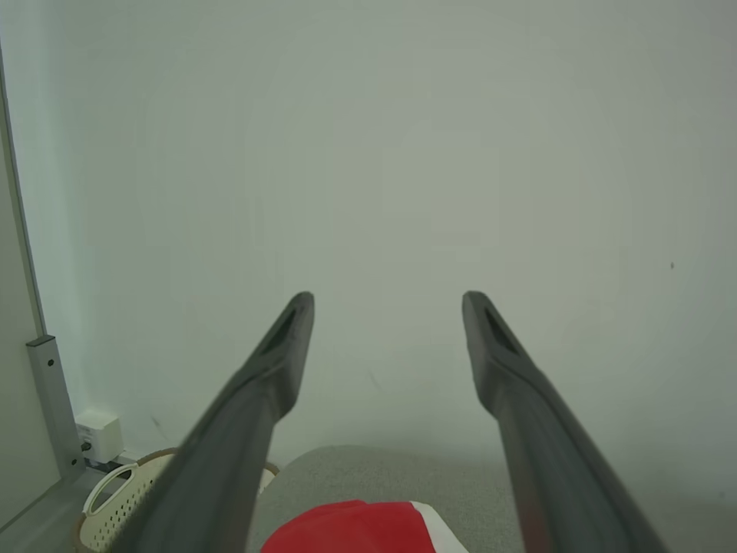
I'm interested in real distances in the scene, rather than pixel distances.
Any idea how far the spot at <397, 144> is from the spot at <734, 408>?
roughly 54.0 centimetres
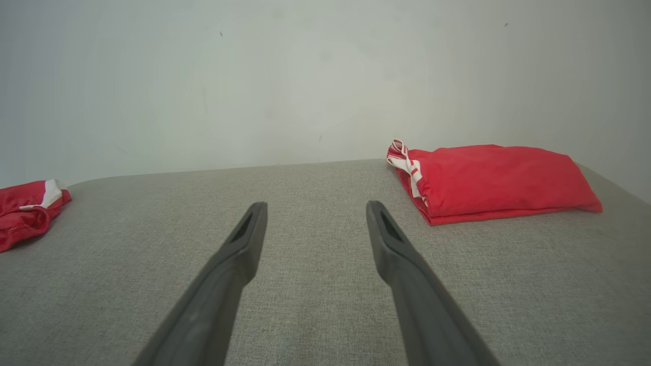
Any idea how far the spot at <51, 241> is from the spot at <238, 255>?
roughly 40.4 centimetres
